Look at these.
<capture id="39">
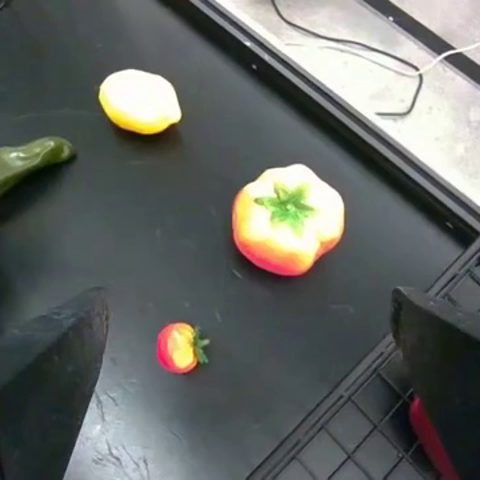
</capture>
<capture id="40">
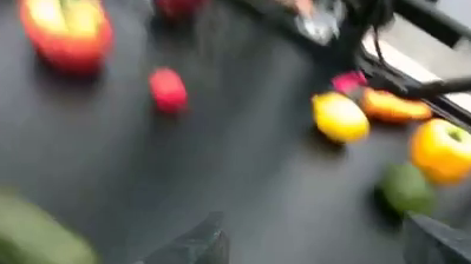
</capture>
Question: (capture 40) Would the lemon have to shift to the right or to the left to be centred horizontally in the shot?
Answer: left

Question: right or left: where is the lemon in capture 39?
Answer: left

